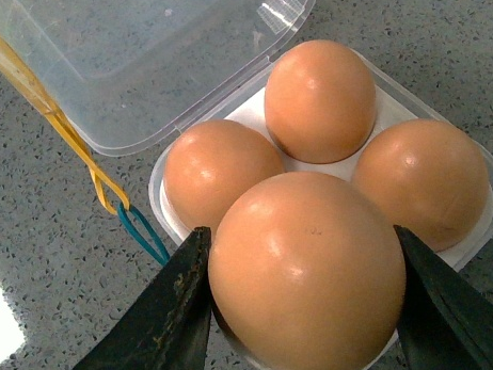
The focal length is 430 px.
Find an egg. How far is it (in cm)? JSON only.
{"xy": [306, 270], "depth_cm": 7.4}
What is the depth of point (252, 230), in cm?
8.0
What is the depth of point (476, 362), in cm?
6.3
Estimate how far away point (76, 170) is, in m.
0.207
